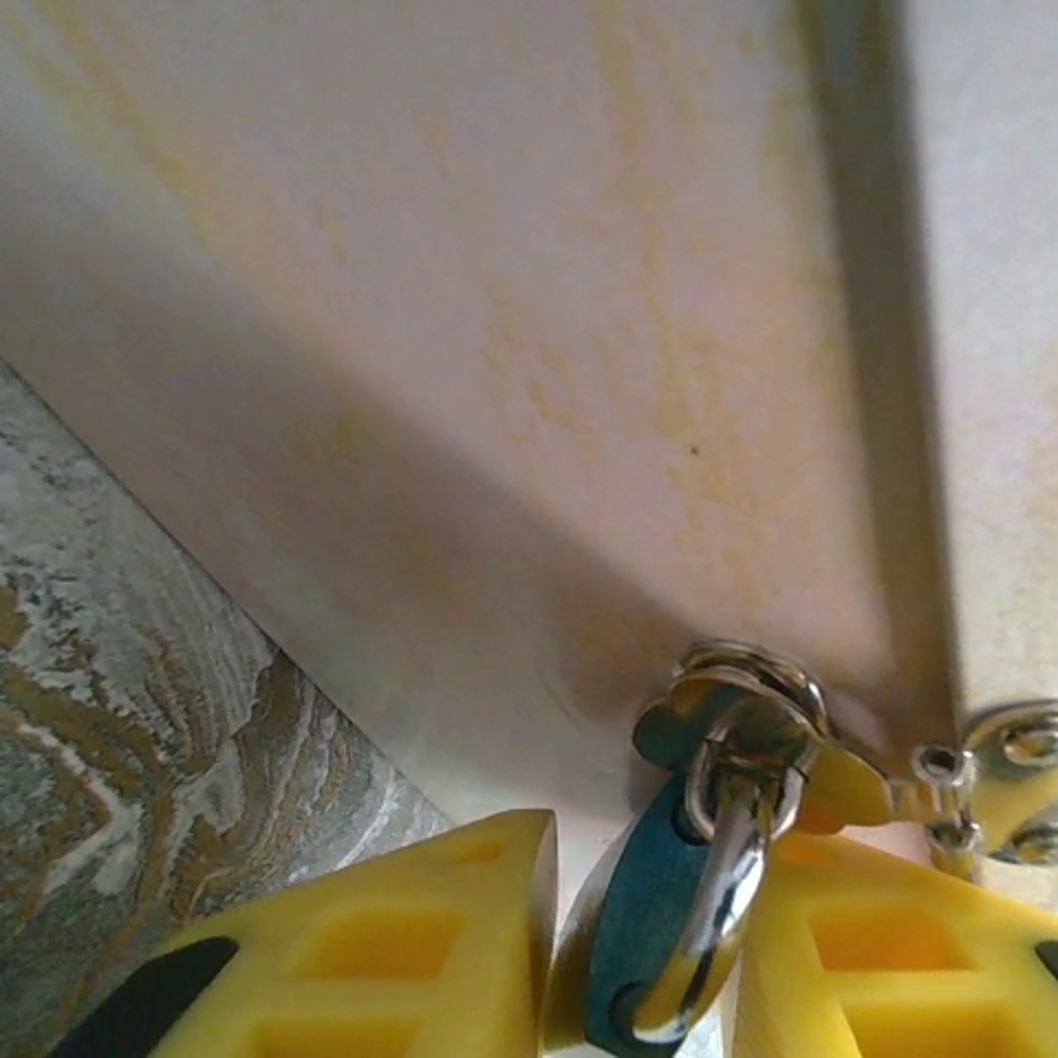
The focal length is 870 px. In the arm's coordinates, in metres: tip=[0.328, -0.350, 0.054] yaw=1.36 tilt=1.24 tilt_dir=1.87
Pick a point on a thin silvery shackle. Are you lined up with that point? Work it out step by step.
Thin silvery shackle: at (728, 900)
Spot straight below the gripper: (349, 811)
Gap right in the image ≈ -0.018 m, ignoring height (the point only appears right of the landing spot because of the viewpoint)
Gap up in the image ≈ 0.004 m
Image right, in the arm's axes = (cos(yaw), sin(yaw)) = (cos(1.36), sin(1.36)) = (0.209, 0.978)
Image up, in the arm's axes = (-sin(yaw), cos(yaw)) = (-0.978, 0.209)
Move = gap right · image right + gap up · image up = -0.018 · (0.209, 0.978) + 0.004 · (-0.978, 0.209) = (-0.008, -0.017) m
Goal = tip + move = (0.328, -0.350) + (-0.008, -0.017) = (0.320, -0.367) m
Length of the move = √((-0.008)² + (-0.017)²) = 0.019 m
Lined up (within 0.02 m)? 0.019 < 0.02, so yes
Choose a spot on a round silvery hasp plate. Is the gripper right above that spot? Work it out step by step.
Round silvery hasp plate: at (1050, 772)
Spot straight below the gripper: (349, 811)
Gap right in the image ≈ -0.010 m, ignoring height (the point only appears right of the landing spot because of the viewpoint)
Gap up in the image ≈ 0.015 m
Image right, in the arm's axes = (cos(yaw), sin(yaw)) = (cos(1.36), sin(1.36)) = (0.209, 0.978)
Image up, in the arm's axes = (-sin(yaw), cos(yaw)) = (-0.978, 0.209)
Move = gap right · image right + gap up · image up = -0.010 · (0.209, 0.978) + 0.015 · (-0.978, 0.209) = (-0.017, -0.007) m
Goal = tip + move = (0.328, -0.350) + (-0.017, -0.007) = (0.311, -0.357) m
Length of the move = √((-0.017)² + (-0.007)²) = 0.018 m
Lined up (within 0.02 m)? 0.018 < 0.02, so yes
